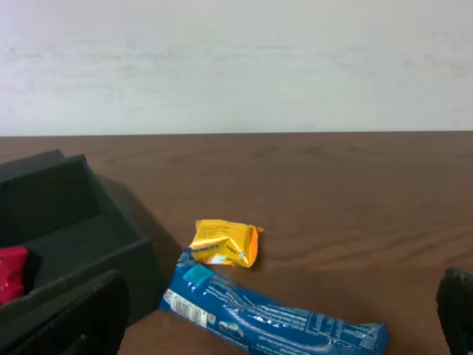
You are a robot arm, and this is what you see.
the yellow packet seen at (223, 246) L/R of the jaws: left
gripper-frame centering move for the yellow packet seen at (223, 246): left: 5.7 cm, down: 11.8 cm
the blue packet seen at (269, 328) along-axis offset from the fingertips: 8.6 cm
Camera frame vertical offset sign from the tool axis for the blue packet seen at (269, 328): down
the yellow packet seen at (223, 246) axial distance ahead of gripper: 18.0 cm
